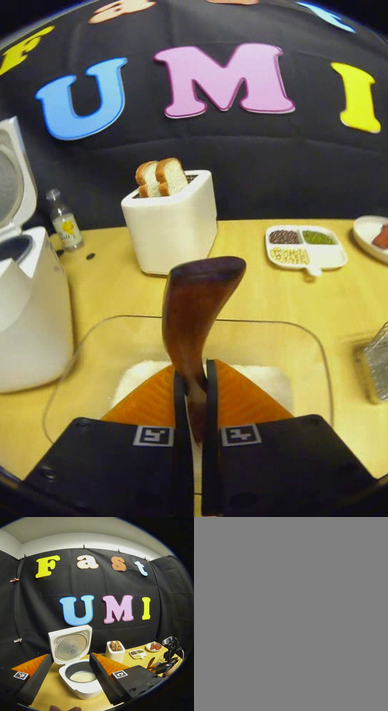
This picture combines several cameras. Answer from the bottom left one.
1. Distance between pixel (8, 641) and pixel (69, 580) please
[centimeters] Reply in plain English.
The vector from pixel (8, 641) to pixel (69, 580) has a length of 90.9 centimeters.
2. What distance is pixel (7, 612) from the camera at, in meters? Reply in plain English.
Pixel (7, 612) lies at roughly 0.471 meters from the camera.
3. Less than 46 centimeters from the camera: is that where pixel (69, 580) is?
no
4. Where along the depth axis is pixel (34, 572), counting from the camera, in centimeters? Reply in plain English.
Looking through the camera, pixel (34, 572) is about 65.2 centimeters away.
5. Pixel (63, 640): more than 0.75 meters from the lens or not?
no
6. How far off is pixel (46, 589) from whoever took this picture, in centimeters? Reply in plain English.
In camera coordinates, pixel (46, 589) has a depth of 70.4 centimeters.
